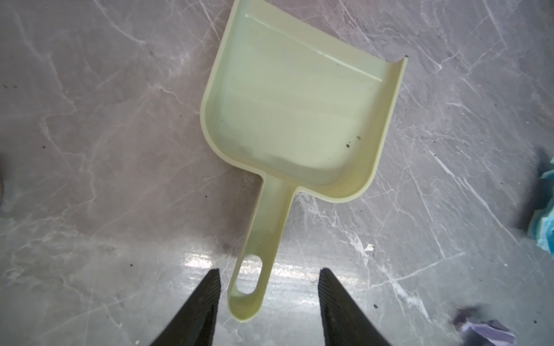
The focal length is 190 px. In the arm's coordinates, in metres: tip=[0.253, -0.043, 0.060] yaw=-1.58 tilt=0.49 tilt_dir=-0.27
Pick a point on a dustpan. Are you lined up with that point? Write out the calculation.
Dustpan: at (293, 104)
Going straight down, the gripper lands at: (263, 261)
Offset right in the picture ≈ 0.027 m
Offset up in the picture ≈ 0.096 m
Picture right, in the arm's axes = (cos(yaw), sin(yaw)) = (cos(-1.58), sin(-1.58)) = (-0.009, -1.000)
Picture up, in the arm's axes = (-sin(yaw), cos(yaw)) = (1.000, -0.009)
Move = offset right × picture right + offset up × picture up = 0.027 × (-0.009, -1.000) + 0.096 × (1.000, -0.009) = (0.096, -0.028) m
Goal = tip + move = (0.253, -0.043) + (0.096, -0.028) = (0.349, -0.071) m
Length of the move = √(0.096² + (-0.028)²) = 0.100 m
Lined up (within 0.02 m)? 0.100 ≥ 0.02, so no
